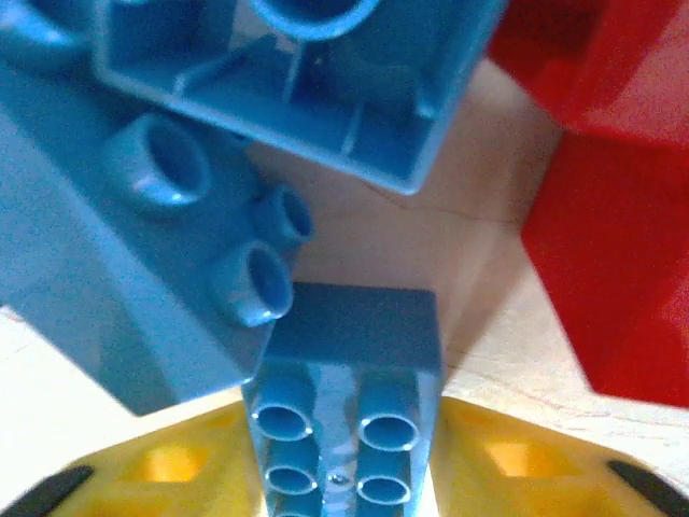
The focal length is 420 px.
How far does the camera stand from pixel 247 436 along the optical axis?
0.246 feet

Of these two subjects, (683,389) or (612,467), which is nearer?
(683,389)

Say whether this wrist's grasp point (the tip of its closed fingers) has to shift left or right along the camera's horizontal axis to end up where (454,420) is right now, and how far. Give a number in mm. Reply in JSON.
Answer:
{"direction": "right", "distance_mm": 19}

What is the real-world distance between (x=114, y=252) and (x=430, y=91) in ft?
0.108

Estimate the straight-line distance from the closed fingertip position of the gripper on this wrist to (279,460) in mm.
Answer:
25

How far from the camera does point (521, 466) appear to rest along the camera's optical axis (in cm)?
7.2

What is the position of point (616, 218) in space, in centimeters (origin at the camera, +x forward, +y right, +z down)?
(4.2, 2.8, -0.4)

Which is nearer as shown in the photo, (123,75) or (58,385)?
(123,75)

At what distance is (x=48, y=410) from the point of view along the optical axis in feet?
0.369

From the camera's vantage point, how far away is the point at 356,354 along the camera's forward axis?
0.062 metres

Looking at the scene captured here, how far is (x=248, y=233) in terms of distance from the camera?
0.179 ft

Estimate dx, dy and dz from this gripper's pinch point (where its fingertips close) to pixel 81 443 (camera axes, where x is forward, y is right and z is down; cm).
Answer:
(2.7, -7.5, 1.7)

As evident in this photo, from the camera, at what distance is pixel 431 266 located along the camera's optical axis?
7.3 cm

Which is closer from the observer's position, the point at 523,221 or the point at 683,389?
the point at 683,389

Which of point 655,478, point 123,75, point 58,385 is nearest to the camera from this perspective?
point 123,75

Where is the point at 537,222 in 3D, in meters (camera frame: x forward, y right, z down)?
(0.061, 0.029, -0.005)

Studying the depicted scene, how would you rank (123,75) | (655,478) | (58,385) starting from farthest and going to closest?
1. (58,385)
2. (655,478)
3. (123,75)

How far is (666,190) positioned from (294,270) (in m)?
0.055

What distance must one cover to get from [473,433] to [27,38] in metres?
0.077

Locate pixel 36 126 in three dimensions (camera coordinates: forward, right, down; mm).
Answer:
(34, -25, -11)

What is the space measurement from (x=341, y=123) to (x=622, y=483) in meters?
0.061

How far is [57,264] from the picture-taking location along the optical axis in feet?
0.133

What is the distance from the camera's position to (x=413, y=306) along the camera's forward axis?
0.072 metres

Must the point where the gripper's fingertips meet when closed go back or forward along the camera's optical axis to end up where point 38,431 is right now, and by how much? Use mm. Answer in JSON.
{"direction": "forward", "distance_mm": 26}

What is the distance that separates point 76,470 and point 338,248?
0.052 meters

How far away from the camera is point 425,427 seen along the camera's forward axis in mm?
68
